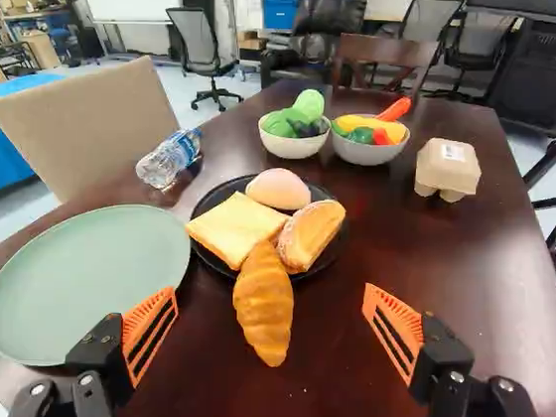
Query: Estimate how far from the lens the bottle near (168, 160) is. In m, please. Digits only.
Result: 0.469
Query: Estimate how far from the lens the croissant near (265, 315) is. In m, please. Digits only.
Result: 0.244
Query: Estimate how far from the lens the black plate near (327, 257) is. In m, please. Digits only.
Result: 0.339
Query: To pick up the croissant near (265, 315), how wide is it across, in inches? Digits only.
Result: 2.5
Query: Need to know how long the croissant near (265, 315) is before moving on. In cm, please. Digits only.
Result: 13.0
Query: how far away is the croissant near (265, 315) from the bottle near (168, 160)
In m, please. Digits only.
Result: 0.375
